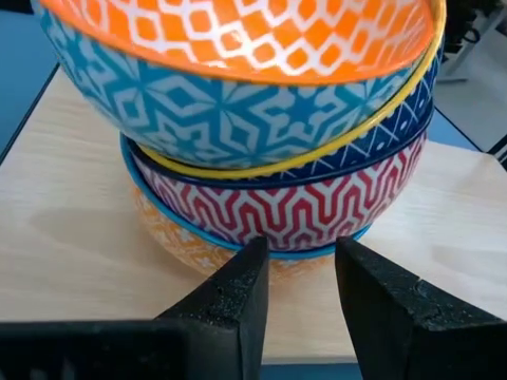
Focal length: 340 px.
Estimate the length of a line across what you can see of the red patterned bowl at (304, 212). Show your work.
Physical span ≈ 8.1 cm
Opposite edges: (167, 204), (402, 188)
Apparent span = √((402 − 167)² + (204 − 188)²) = 236 px
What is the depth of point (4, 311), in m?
0.133
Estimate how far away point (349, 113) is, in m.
0.085
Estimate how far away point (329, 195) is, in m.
0.102
